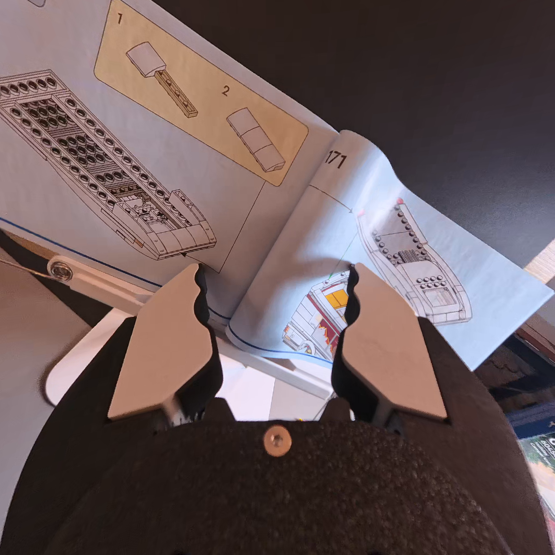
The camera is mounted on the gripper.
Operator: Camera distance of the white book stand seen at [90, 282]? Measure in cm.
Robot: 12.7 cm
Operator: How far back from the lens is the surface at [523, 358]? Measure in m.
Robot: 1.330 m
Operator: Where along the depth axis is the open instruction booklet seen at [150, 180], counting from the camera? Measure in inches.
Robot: 4.7 in
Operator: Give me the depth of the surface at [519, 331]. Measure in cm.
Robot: 121.2 cm
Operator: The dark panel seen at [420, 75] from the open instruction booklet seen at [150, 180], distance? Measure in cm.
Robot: 13.6 cm
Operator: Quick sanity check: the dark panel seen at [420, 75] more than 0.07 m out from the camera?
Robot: Yes
